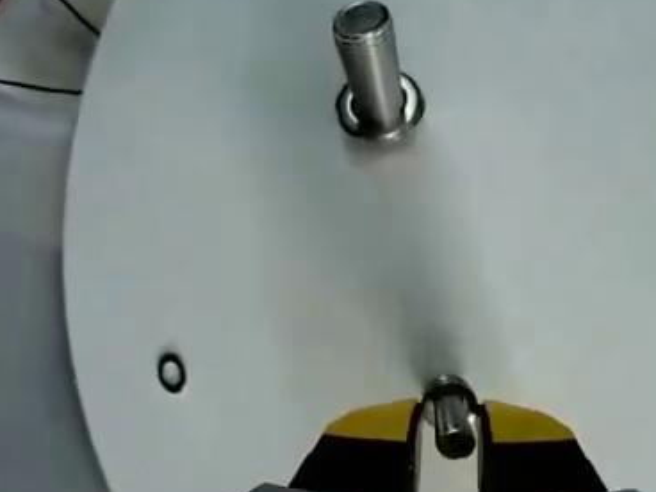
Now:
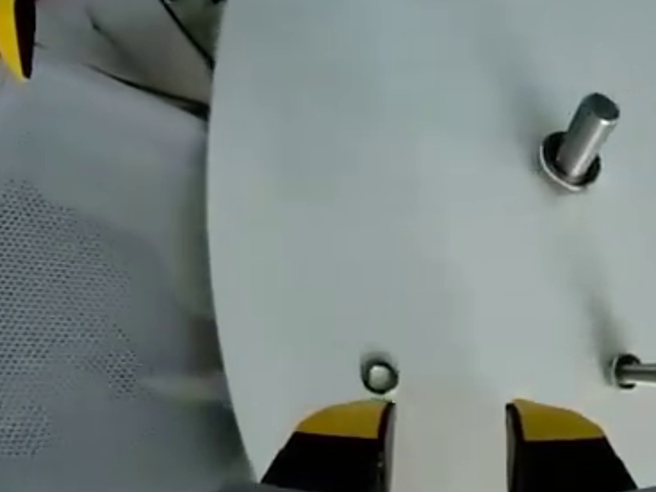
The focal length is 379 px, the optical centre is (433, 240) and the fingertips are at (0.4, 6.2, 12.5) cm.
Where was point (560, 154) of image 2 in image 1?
[356, 99]
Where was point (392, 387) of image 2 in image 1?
[182, 384]
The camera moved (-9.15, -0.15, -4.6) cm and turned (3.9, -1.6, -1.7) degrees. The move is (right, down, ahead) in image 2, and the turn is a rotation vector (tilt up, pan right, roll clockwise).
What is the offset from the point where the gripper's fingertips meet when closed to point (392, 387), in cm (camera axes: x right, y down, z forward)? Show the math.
In image 1: (182, 384)
Lens distortion: too large to triangulate
Depth ≈ 18.1 cm
Right of the camera ≈ -2.1 cm
Down from the camera ≈ 7.4 cm
From the fingertips = (right, down, depth) - fingertips = (-2.1, 7.4, 18.1) - (0.4, 6.2, 12.5) = (-2.5, 1.2, 5.6) cm
Between the fingers? no
